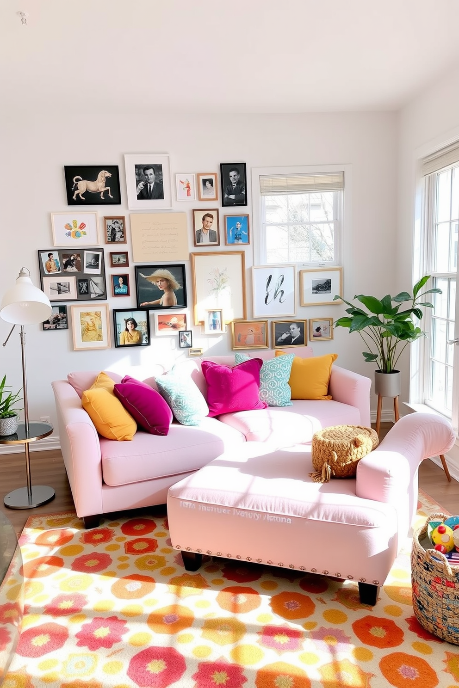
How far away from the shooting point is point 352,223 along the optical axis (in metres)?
4.65

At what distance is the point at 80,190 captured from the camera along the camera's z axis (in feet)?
13.9

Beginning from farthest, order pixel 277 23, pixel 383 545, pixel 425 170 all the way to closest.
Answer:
1. pixel 425 170
2. pixel 277 23
3. pixel 383 545

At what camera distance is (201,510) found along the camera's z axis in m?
2.44

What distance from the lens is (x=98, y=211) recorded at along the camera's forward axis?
430 centimetres

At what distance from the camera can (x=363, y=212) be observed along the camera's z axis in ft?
15.3

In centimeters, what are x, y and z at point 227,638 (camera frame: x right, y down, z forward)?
(-1, 114, 208)

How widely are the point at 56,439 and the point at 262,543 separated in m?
2.69

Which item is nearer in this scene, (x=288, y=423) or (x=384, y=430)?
(x=288, y=423)

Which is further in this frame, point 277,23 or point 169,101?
point 169,101

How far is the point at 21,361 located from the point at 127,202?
154 centimetres

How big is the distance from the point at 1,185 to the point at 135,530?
2.81 meters

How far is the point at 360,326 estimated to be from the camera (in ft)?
13.1

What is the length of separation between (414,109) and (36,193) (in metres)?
3.03

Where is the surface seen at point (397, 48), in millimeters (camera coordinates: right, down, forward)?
(996, -1754, 3195)

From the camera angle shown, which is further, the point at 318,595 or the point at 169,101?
the point at 169,101

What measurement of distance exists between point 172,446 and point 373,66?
2733mm

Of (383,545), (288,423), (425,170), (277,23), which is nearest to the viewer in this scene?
(383,545)

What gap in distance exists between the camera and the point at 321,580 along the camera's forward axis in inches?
96.4

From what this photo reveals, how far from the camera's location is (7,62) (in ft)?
10.4

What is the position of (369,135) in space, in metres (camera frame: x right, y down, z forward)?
(1.19, -1.77, 4.57)

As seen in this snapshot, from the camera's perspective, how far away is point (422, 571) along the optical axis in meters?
2.04

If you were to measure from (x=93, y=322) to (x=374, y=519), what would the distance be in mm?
2913
